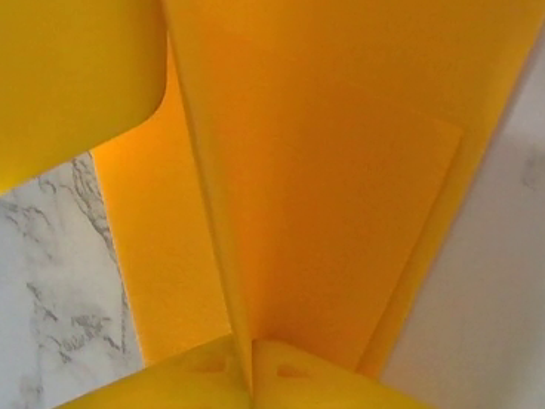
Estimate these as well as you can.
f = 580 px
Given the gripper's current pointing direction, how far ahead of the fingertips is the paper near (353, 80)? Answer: 1.6 centimetres.
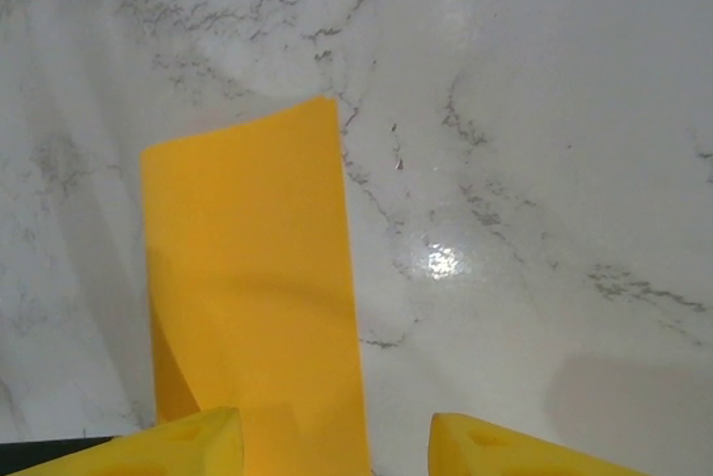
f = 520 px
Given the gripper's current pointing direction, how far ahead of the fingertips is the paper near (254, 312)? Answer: 8.3 centimetres.
